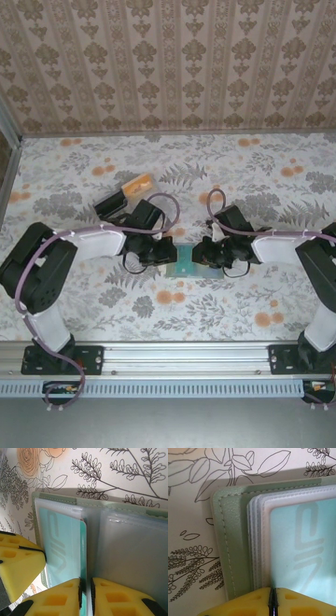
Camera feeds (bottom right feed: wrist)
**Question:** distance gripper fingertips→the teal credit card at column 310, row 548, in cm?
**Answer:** 3.2 cm

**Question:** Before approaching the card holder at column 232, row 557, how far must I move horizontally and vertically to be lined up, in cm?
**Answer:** left by 1.9 cm, up by 2.5 cm

